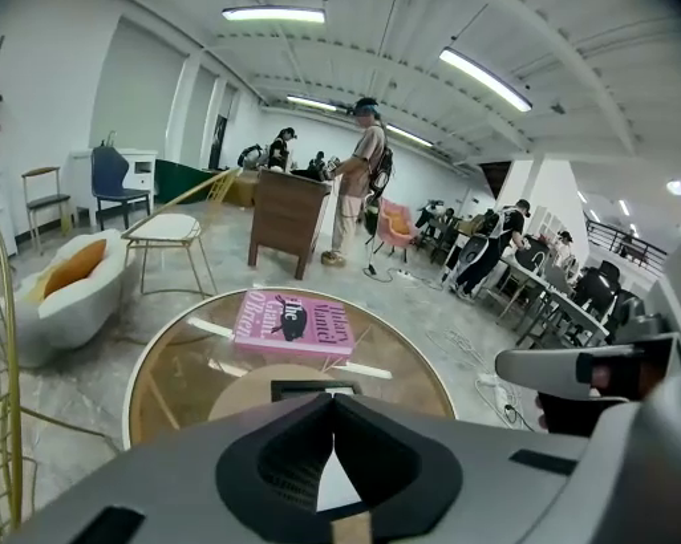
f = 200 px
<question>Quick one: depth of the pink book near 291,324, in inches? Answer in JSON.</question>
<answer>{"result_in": 15.1}</answer>
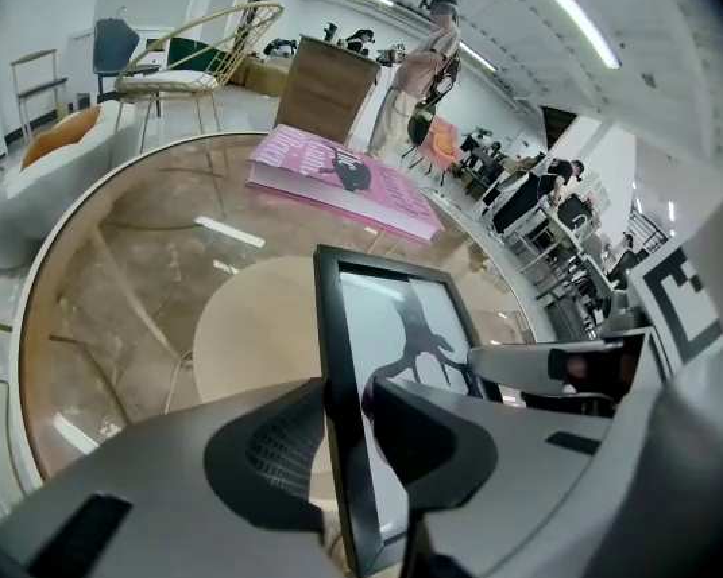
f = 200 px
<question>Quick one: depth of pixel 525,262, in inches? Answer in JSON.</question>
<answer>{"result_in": 111.2}</answer>
